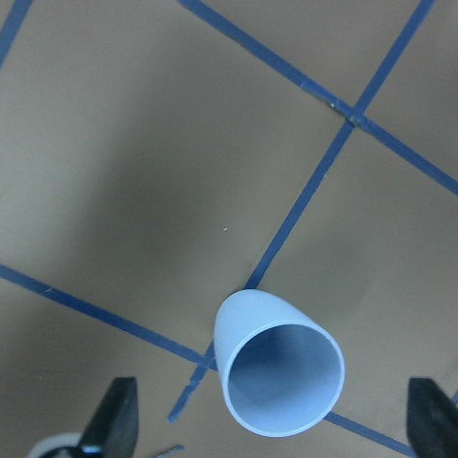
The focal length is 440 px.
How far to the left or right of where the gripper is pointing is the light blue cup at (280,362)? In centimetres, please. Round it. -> Around 2 centimetres right.
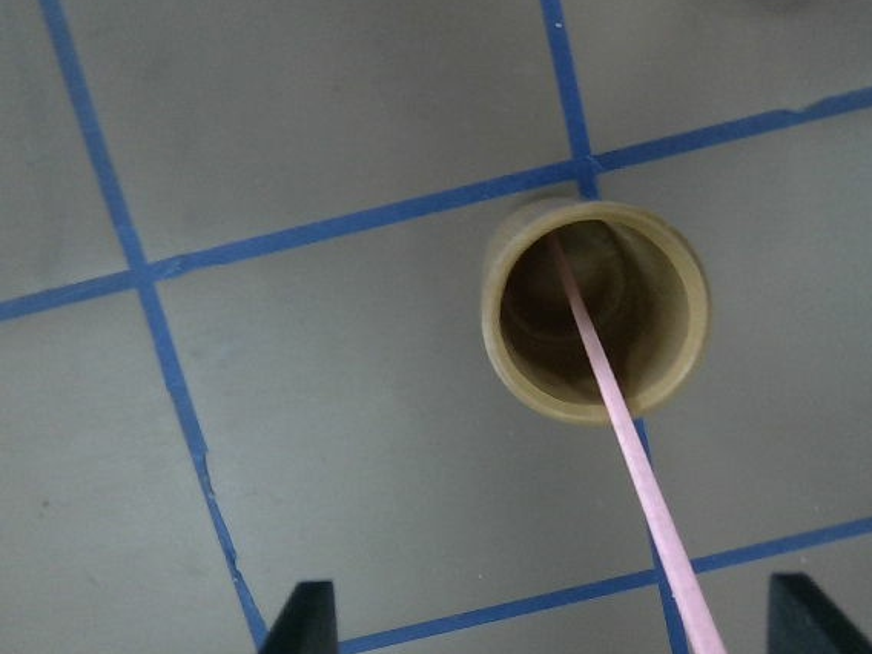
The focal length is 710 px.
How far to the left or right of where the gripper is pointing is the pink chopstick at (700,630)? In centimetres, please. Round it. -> Around 4 centimetres right.
